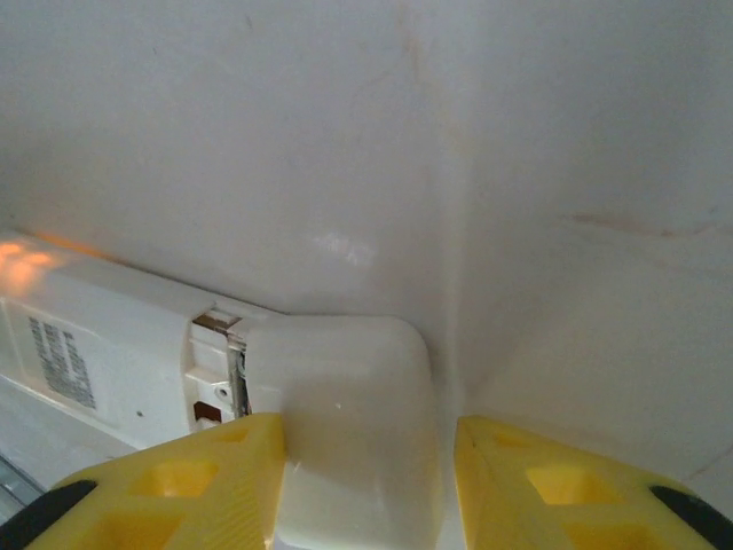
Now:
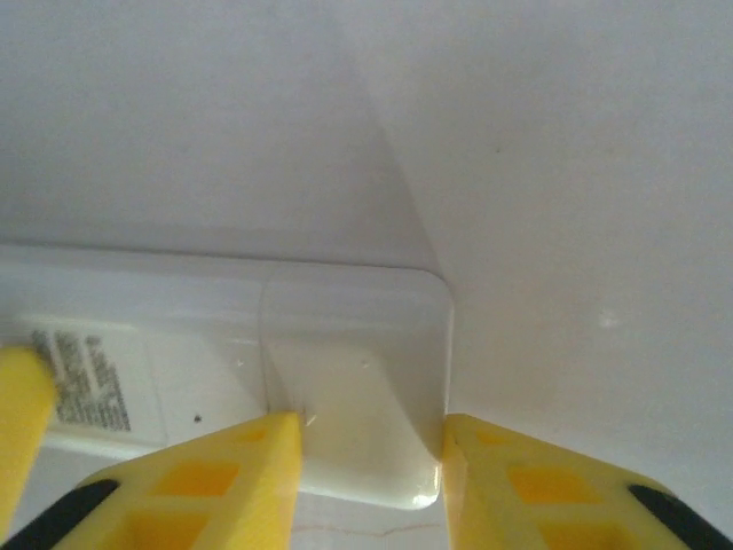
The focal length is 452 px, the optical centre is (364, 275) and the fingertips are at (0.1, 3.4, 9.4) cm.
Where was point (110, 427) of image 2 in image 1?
[82, 403]
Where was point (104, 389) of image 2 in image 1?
[77, 373]
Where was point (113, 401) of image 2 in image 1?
[83, 384]
